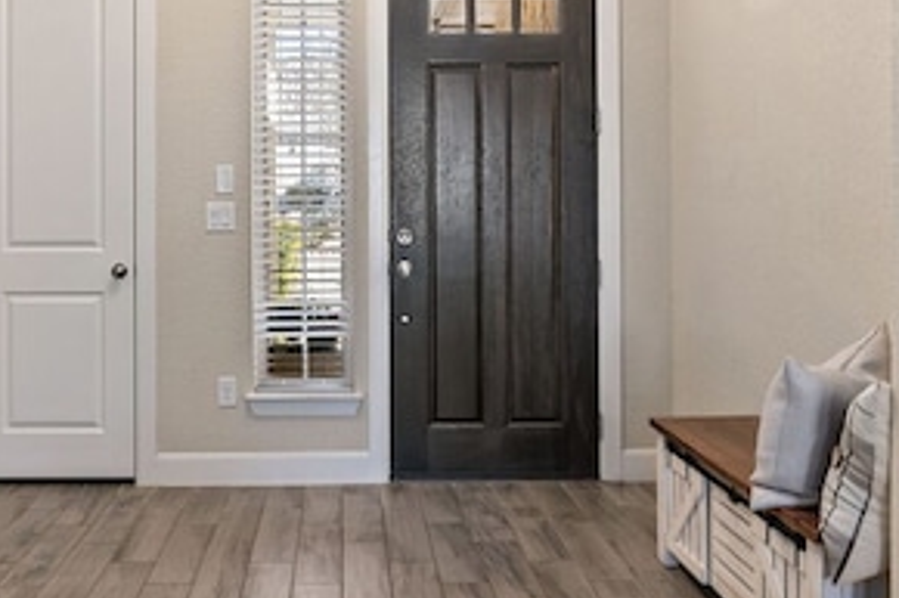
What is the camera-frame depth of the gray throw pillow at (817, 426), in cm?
274.8
